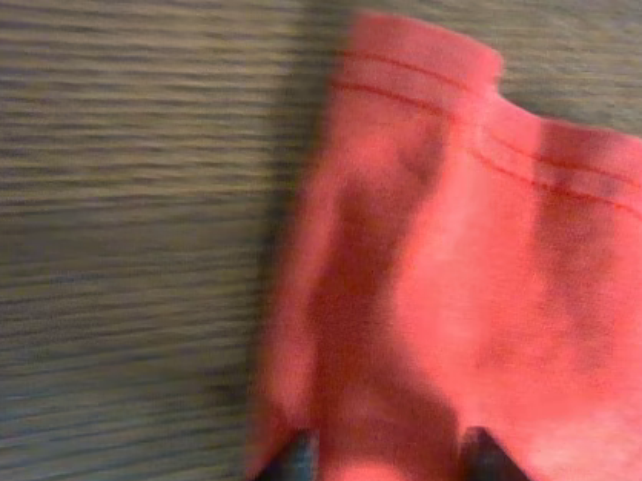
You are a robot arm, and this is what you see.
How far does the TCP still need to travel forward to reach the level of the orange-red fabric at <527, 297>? ~1.2 in.
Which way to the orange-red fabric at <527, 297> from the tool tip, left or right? Right.
